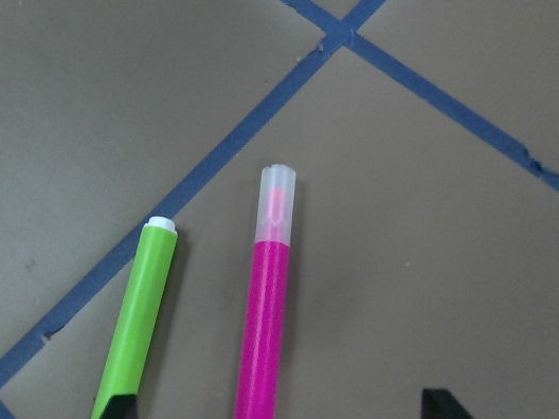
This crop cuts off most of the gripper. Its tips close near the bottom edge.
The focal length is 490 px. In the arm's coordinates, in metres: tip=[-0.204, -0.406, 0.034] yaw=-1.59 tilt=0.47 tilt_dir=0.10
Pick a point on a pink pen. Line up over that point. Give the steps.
Pink pen: at (264, 367)
Where the gripper would land: (277, 406)
Gap right in the picture ~ -0.004 m
Gap up in the picture ~ 0.015 m
Picture right, in the arm's axes = (cos(yaw), sin(yaw)) = (cos(-1.59), sin(-1.59)) = (-0.019, -1.000)
Picture up, in the arm's axes = (-sin(yaw), cos(yaw)) = (1.000, -0.019)
Move = gap right * picture right + gap up * picture up = -0.004 * (-0.019, -1.000) + 0.015 * (1.000, -0.019) = (0.015, 0.004) m
Goal = tip + move = (-0.204, -0.406) + (0.015, 0.004) = (-0.189, -0.402) m
Distance to move = sqrt(0.015**2 + 0.004**2) = 0.016 m
Lined up before moving (within 0.02 m)? 0.016 < 0.02, so yes
